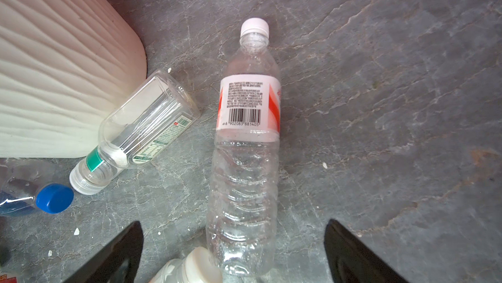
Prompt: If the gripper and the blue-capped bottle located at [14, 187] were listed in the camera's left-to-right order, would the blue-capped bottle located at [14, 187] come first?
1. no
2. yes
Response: 2

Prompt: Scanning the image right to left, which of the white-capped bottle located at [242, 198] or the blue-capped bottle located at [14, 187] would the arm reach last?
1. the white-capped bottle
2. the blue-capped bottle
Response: 2

